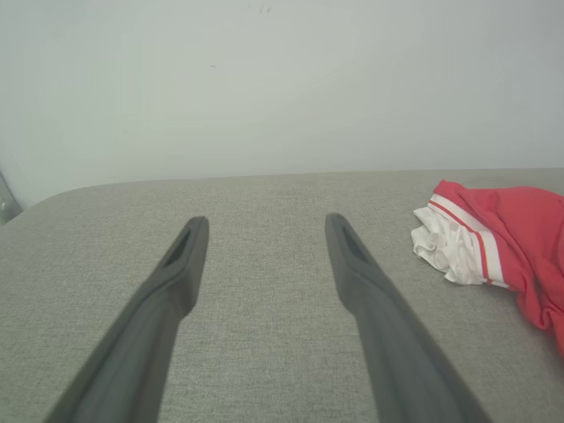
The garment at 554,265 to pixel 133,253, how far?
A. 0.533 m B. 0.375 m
B
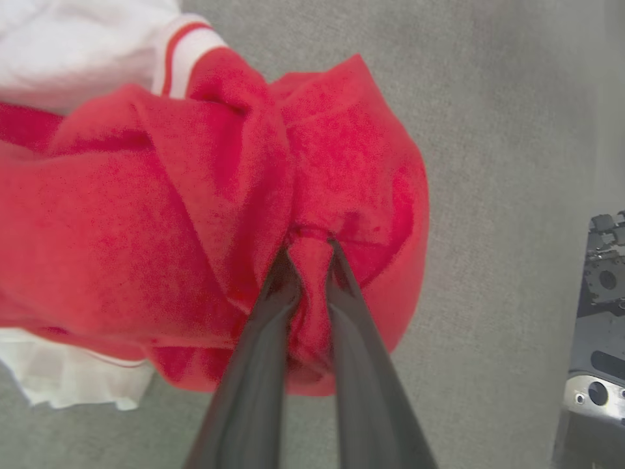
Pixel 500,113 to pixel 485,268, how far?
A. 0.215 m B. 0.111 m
B
